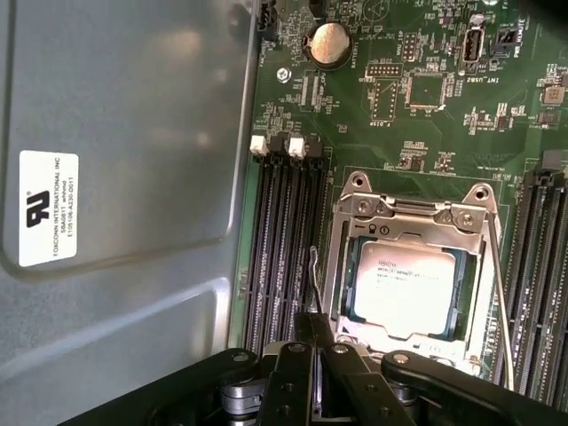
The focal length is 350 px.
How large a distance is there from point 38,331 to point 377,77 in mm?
168

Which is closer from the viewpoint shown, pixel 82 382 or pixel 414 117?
pixel 82 382

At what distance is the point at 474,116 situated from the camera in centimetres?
15.7

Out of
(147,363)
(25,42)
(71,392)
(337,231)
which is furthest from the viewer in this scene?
(337,231)

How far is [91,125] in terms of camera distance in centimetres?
10.3

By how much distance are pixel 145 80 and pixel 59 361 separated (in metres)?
0.095

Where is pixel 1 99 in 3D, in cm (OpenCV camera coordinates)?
(-6.5, -2.7, 8.0)

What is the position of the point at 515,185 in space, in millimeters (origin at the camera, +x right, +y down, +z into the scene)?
(101, -14, 153)

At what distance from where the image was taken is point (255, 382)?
0.105 m

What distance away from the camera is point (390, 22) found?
16.7 cm

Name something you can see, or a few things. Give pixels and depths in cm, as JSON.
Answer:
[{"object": "green board", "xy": [426, 98], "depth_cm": 16.3}, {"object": "cpu", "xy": [409, 286], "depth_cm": 16.2}, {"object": "metal-framed socket", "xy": [355, 265], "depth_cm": 17.1}]

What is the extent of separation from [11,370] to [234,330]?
12.0 centimetres

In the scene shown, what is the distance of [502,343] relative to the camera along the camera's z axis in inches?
6.13

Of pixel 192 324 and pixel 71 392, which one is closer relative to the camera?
pixel 71 392

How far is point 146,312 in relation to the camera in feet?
0.461

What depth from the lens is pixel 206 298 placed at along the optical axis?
186 millimetres

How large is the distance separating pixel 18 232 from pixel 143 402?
0.173ft

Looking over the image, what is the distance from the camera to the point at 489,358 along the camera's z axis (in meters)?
0.158
